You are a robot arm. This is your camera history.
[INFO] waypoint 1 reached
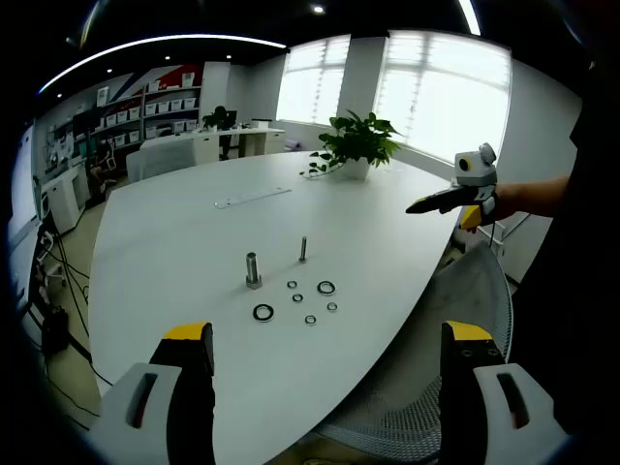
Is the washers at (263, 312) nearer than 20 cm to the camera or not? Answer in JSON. {"result": false}
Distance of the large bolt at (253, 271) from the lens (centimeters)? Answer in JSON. {"result_cm": 33.6}
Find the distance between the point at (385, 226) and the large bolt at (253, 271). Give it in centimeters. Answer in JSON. {"result_cm": 46.4}
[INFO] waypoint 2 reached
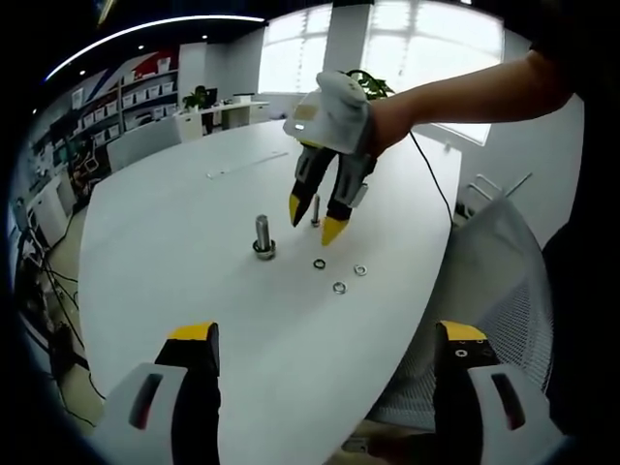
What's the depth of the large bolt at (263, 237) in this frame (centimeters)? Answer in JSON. {"result_cm": 28.1}
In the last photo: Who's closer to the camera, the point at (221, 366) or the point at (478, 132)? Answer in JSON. {"result": "point at (221, 366)"}
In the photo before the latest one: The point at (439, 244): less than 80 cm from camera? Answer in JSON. {"result": true}
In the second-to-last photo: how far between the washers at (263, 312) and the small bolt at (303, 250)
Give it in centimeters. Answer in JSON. {"result_cm": 15.7}
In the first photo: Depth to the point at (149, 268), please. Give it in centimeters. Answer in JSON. {"result_cm": 31.4}
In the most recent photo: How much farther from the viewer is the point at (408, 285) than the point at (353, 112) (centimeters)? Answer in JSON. {"result_cm": 14.3}
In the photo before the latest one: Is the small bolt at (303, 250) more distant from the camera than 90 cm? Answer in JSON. {"result": false}
